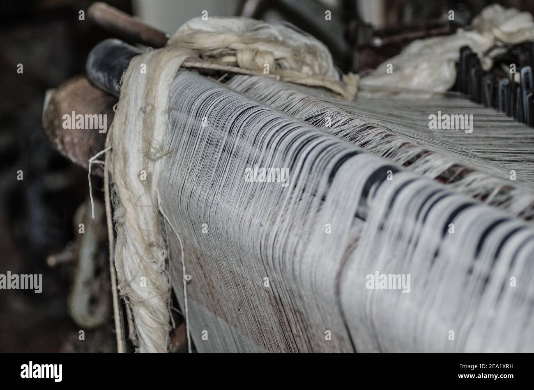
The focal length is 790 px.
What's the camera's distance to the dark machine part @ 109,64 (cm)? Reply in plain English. 107.0 cm.
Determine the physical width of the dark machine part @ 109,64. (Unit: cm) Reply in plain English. About 7.0 cm, judging by the image.
